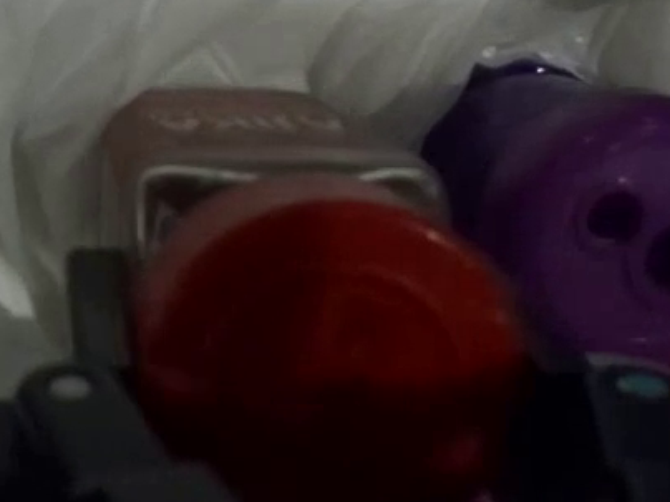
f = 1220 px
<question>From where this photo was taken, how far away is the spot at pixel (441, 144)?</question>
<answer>About 23.4 cm</answer>
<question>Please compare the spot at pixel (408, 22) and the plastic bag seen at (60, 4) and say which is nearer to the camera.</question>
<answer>The plastic bag seen at (60, 4)</answer>
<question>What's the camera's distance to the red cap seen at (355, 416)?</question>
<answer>About 14.3 cm</answer>
